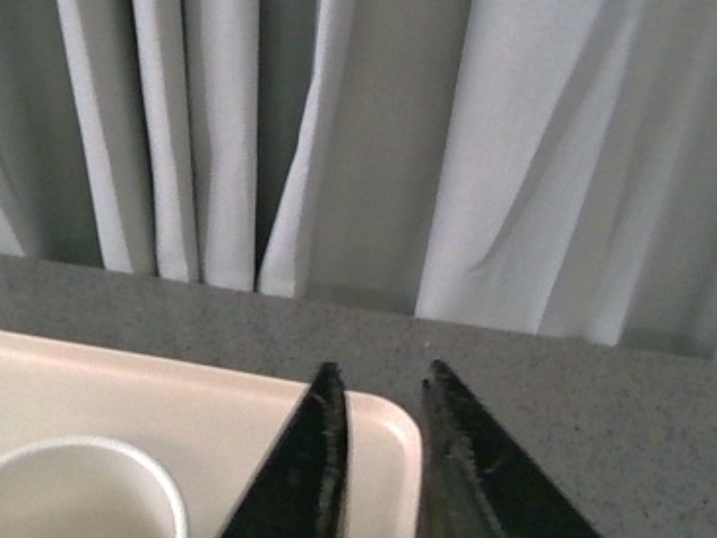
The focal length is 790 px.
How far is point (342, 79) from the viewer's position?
41.3cm

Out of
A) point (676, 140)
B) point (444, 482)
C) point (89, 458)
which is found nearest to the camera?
point (444, 482)

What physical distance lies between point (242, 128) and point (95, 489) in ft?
0.685

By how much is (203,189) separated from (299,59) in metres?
0.111

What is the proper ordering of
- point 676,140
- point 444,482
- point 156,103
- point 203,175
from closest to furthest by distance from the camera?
point 444,482 < point 676,140 < point 156,103 < point 203,175

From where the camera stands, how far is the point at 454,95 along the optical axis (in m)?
0.426

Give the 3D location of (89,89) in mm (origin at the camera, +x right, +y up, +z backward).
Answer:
(-155, 104, -436)

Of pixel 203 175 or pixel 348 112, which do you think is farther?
pixel 203 175

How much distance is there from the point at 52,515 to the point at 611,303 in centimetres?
33.3

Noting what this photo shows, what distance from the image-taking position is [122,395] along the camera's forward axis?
45.1 centimetres

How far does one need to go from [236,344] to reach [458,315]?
14.2cm

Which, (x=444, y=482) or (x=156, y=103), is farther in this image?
(x=156, y=103)

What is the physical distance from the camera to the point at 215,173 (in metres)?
0.465

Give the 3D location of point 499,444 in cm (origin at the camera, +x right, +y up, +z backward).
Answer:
(1.5, -1.8, -8.3)

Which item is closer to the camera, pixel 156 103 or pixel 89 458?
pixel 89 458

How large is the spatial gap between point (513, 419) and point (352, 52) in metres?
0.225

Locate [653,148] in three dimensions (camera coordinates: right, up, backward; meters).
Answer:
(0.152, 0.063, -0.407)

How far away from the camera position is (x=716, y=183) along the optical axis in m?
0.438

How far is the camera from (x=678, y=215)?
0.445 metres

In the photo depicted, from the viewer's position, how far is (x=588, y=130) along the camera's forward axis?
38.6 centimetres

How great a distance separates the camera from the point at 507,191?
42.1cm

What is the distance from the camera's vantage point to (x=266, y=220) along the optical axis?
497 millimetres

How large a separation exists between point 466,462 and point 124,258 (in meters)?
0.481
